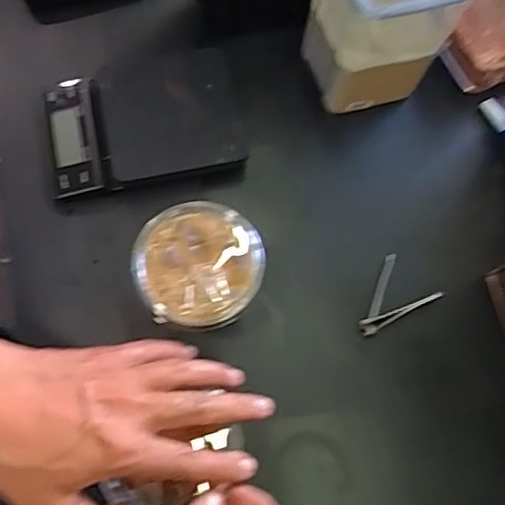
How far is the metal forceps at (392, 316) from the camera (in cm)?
51.7
